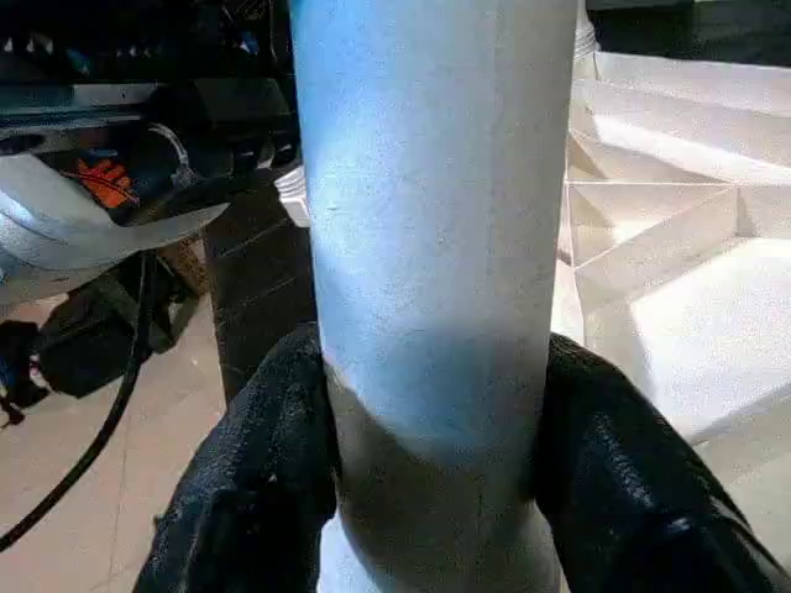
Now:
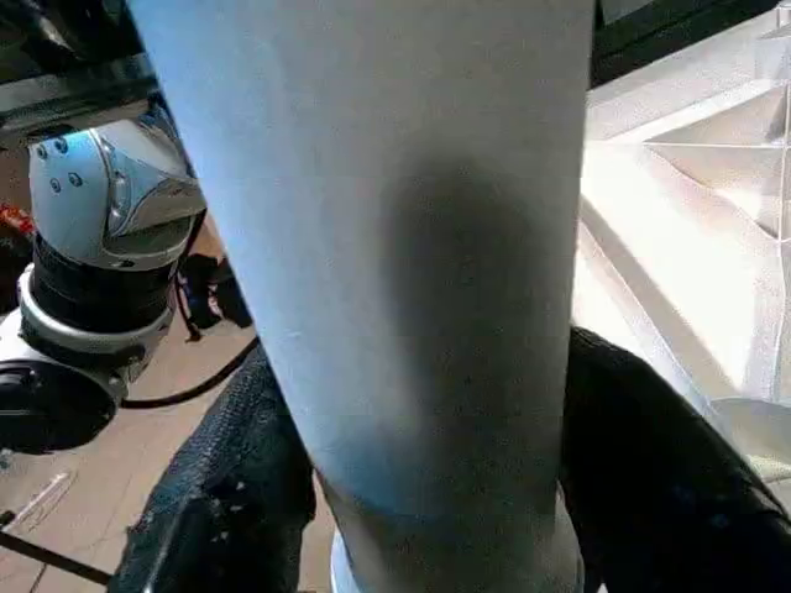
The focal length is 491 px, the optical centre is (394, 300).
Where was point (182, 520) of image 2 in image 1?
on the gripper
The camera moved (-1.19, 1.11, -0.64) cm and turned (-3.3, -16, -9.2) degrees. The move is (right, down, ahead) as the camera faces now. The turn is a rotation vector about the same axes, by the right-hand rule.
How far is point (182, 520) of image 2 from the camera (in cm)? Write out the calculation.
Match in image 1: it moves with the camera, so can't triangulate
Depth ≈ 6.1 cm
